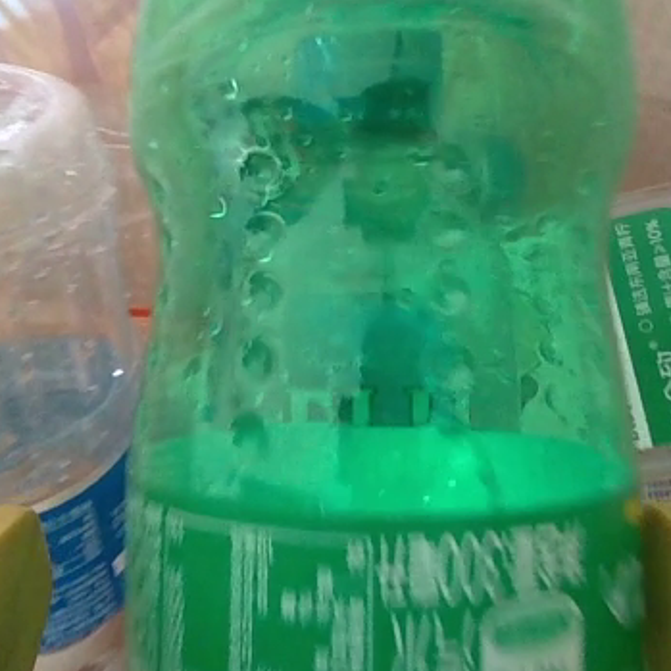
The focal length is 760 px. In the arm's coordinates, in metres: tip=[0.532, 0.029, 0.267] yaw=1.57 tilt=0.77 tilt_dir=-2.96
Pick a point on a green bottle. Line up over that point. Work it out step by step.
Green bottle: pixel (385, 537)
Going straight down, the gripper lands at: (339, 543)
Error right in the picture ≈ 0.009 m
Error up in the picture ≈ 0.002 m
Picture right, in the arm's axes = (cos(yaw), sin(yaw)) = (cos(1.57), sin(1.57)) = (0.001, 1.000)
Picture up, in the arm's axes = (-sin(yaw), cos(yaw)) = (-1.000, 0.001)
Move = error right × picture right + error up × picture up = 0.009 × (0.001, 1.000) + 0.002 × (-1.000, 0.001) = (-0.002, 0.009) m
Goal = tip + move = (0.532, 0.029) + (-0.002, 0.009) = (0.530, 0.038) m
Length of the move = √((-0.002)² + 0.009²) = 0.009 m
Lined up to begin with (within 0.02 m)? 0.009 < 0.02, so yes
